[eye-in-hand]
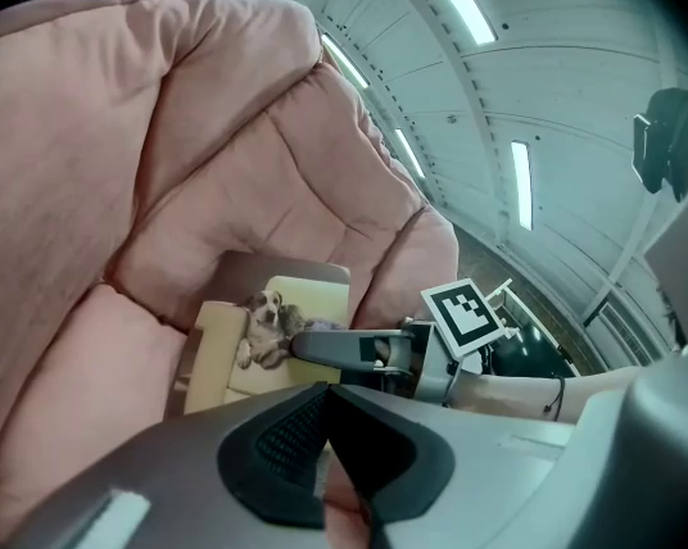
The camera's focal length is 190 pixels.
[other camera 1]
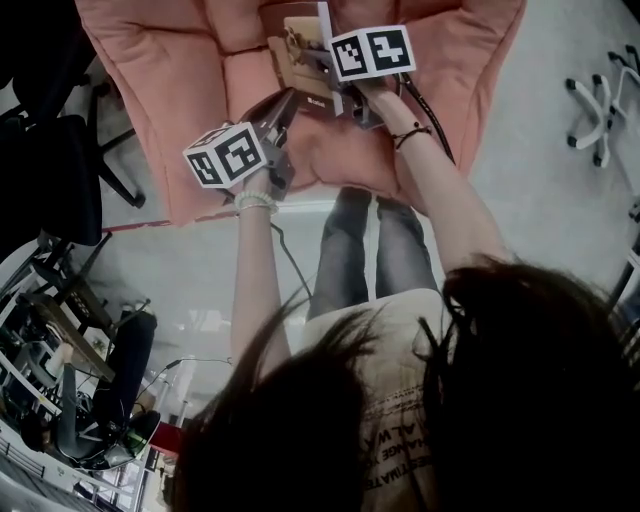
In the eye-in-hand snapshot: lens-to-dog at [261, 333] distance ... 15.9 cm
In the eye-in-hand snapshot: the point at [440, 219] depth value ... 49.1 cm
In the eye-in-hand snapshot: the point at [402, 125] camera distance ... 357.8 cm
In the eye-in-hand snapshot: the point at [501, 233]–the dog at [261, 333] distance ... 456.9 cm
